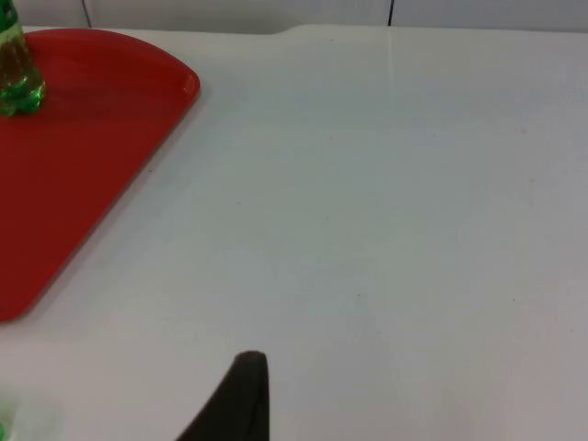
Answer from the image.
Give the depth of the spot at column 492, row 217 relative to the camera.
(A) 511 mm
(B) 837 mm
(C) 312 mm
A
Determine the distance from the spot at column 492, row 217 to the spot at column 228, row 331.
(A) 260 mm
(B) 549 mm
A
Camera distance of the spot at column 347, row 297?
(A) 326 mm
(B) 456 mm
B
